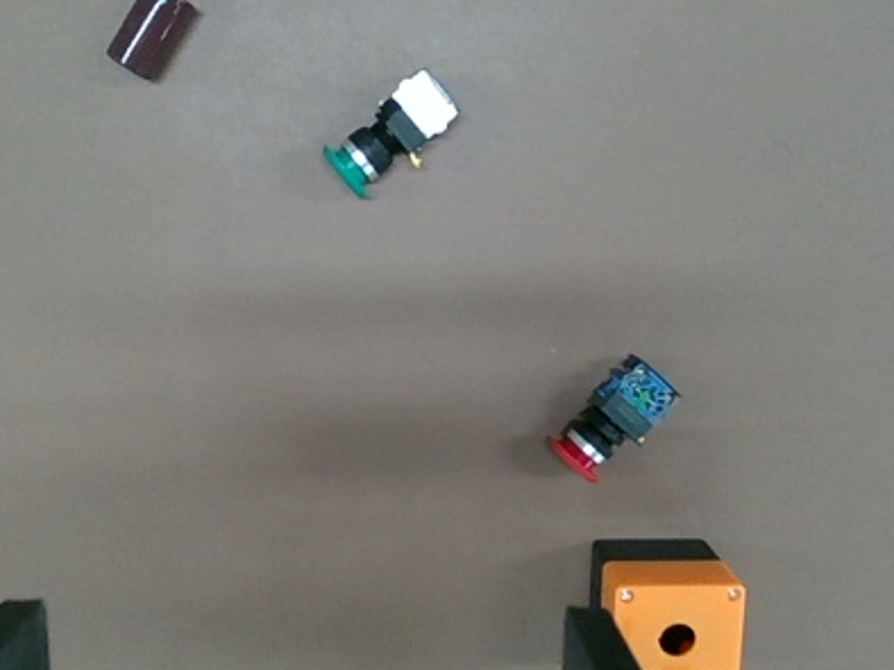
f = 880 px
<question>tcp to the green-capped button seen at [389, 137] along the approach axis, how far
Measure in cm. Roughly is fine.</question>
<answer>36 cm</answer>
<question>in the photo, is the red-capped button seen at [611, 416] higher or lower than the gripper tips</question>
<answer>higher</answer>
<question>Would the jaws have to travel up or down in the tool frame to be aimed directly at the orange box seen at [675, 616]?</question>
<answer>down</answer>
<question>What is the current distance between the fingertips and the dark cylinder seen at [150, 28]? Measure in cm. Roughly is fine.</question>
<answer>42 cm</answer>
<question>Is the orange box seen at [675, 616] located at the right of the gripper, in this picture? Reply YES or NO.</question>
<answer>YES</answer>
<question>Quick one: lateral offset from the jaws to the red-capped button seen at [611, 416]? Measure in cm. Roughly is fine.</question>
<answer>right 16 cm</answer>
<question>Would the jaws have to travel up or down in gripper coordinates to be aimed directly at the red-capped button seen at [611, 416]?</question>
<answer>down</answer>
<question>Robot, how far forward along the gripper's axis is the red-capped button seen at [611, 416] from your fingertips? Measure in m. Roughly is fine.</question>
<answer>0.37 m</answer>
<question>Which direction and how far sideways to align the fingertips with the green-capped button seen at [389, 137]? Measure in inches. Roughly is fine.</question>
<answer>right 1 in</answer>
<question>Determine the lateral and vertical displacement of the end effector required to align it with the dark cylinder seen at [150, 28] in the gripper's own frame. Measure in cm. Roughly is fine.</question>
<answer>left 11 cm, up 18 cm</answer>
